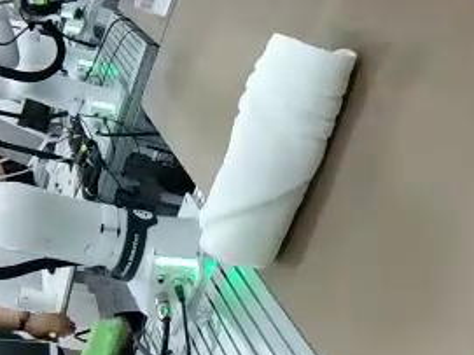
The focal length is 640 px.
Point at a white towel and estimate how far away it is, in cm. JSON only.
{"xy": [296, 84], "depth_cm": 53.1}
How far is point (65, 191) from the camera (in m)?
2.500
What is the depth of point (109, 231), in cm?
101.1
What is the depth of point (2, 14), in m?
1.086
